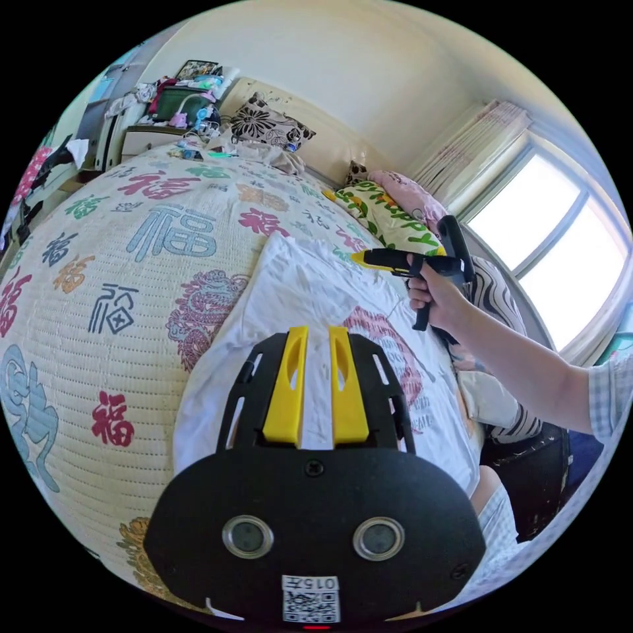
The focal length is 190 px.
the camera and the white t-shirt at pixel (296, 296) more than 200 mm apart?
yes
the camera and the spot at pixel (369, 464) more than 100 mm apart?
no
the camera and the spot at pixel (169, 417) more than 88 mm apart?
yes
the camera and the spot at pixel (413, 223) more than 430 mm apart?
yes
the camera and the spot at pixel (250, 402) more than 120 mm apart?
no
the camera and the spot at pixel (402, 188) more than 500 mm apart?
yes
